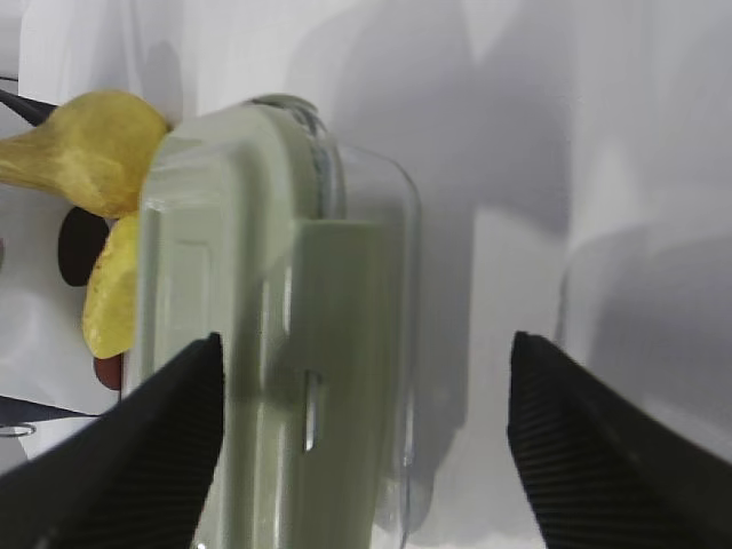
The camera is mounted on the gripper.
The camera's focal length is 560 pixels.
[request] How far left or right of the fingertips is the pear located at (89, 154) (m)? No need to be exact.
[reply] left 0.15 metres
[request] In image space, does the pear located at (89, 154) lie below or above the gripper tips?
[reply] above
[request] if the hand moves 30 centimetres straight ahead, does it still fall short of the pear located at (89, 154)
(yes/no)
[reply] no
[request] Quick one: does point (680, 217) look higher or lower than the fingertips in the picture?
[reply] higher
